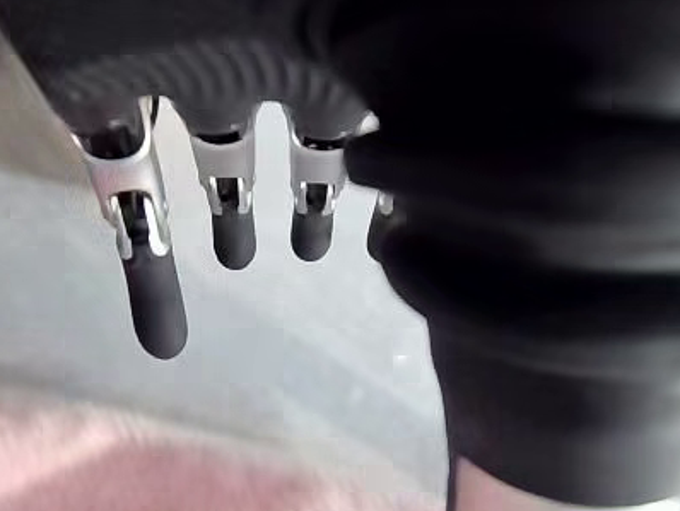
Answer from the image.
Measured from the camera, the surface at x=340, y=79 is 7.0 cm away.
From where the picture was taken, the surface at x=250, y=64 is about 7.8 cm away.
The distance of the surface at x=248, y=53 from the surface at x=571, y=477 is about 6.9 cm.
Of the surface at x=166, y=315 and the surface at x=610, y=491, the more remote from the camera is the surface at x=166, y=315.
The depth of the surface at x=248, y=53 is 7.5 cm.
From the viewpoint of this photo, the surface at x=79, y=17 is 7.2 cm away.
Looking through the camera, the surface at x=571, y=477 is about 6.3 cm away.
